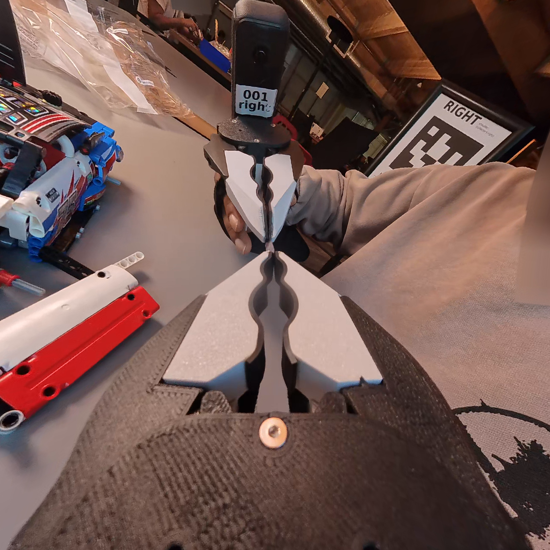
In camera coordinates, the surface at 491,116 has a depth of 547 millimeters.
Looking at the surface at 212,75 and the grey table at 166,190, the camera sits closer to the grey table at 166,190.
Of the two, the surface at 255,69 and the part-built race car at 44,178, the one nearest the camera is the part-built race car at 44,178.
distance from the grey table at 166,190 to the part-built race car at 44,178 is roughly 174 millimeters
Ranking the surface at 315,389 and the surface at 490,422 by depth, the farther comes out as the surface at 490,422.
The estimated depth of the surface at 12,154 from the camera is 159 millimeters.
